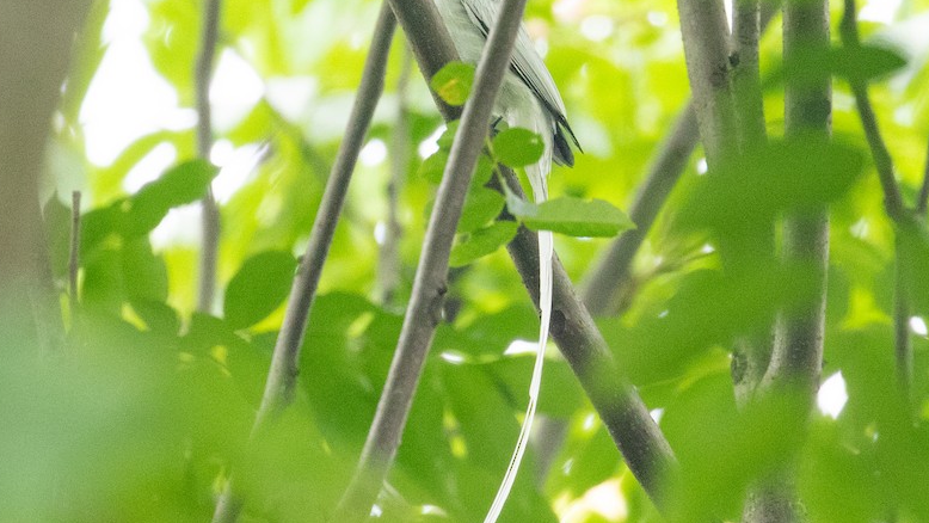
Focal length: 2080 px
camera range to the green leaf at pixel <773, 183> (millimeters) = 756
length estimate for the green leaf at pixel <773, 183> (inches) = 2.8
